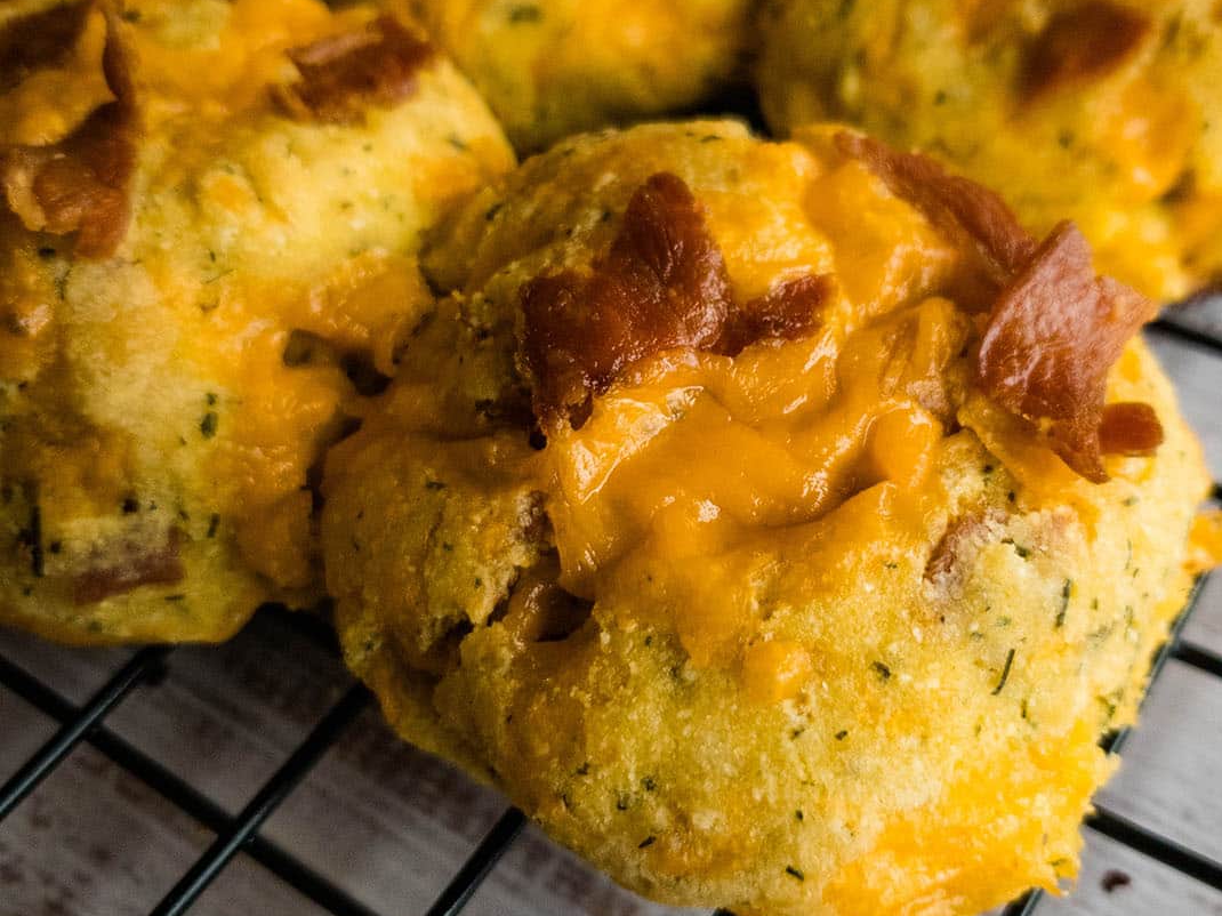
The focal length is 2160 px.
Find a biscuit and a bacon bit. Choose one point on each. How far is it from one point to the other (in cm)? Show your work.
Biscuit: at (770, 523), depth: about 15.7 cm
Bacon bit: at (648, 304), depth: about 16.2 cm
Offset in the image plane: about 1.8 cm
Depth offset = 16.2 - 15.7 = 0.5 cm
Straight-line distance = sqrt(offset in the image plane^2 + depth offset^2) = sqrt(1.8^2 + 0.5^2) = 1.9 cm
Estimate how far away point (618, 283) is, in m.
0.164
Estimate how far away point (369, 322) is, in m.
0.176
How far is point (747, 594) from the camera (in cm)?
15.3
